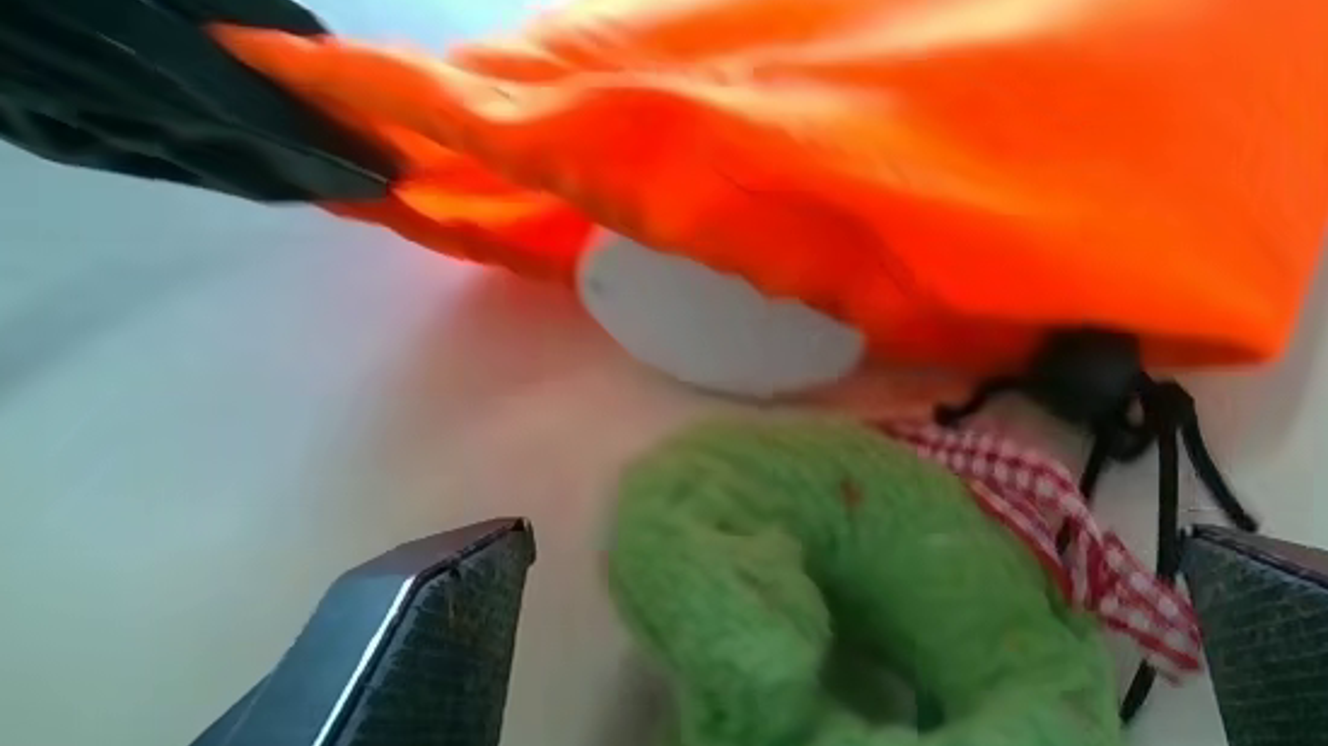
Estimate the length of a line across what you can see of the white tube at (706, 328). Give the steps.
Real size ≈ 4.0 cm
Opposite edges: (577, 280), (840, 378)
Size in the image = √((840 - 577)² + (378 - 280)²) = 281 px
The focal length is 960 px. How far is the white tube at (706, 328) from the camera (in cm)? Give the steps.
Depth = focal length × real size / size in the image = 960 × 4.0 / 281 = 13.7 cm
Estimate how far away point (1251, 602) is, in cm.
8.6
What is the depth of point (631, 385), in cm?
15.1
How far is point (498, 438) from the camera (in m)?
0.14
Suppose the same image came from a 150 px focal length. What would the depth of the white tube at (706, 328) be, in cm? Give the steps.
Depth = focal length × real size / size in the image = 150 × 4.0 / 281 = 2.1 cm
